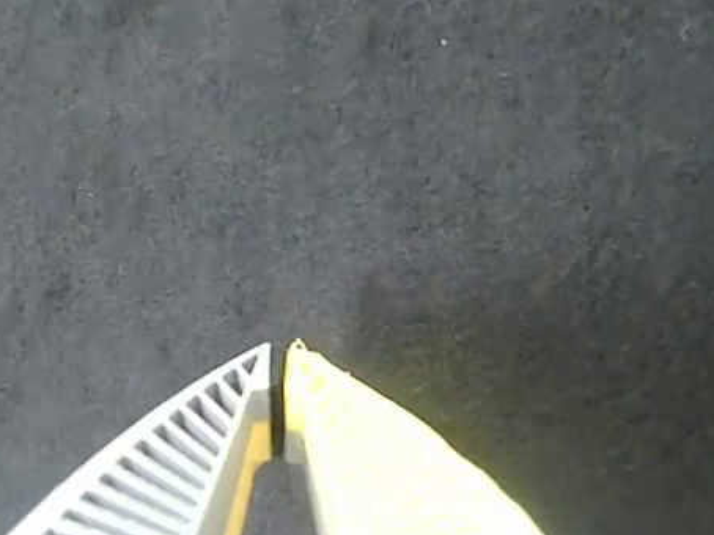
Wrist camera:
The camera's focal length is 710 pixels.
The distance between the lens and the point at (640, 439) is 13.1 centimetres.
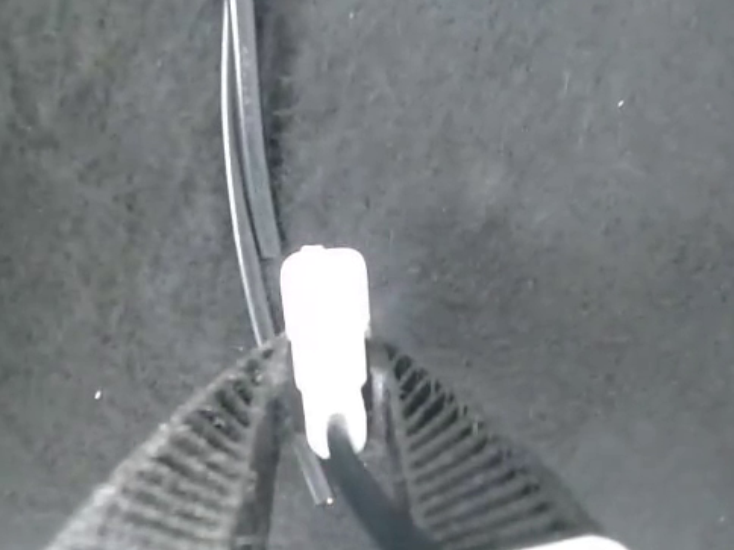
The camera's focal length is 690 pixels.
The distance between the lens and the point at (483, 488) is 9.0 centimetres.
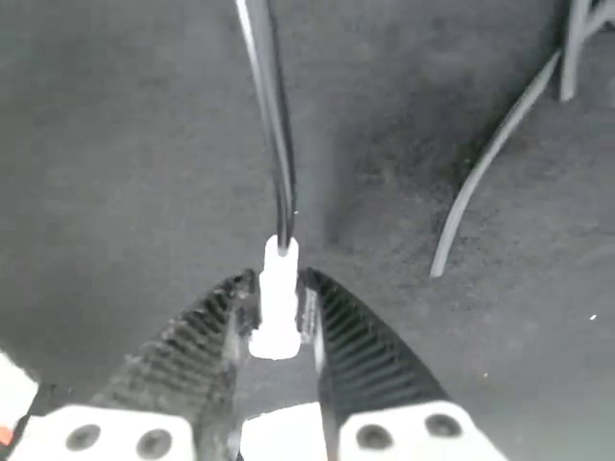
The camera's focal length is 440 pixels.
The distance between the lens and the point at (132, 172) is 14.1 centimetres.
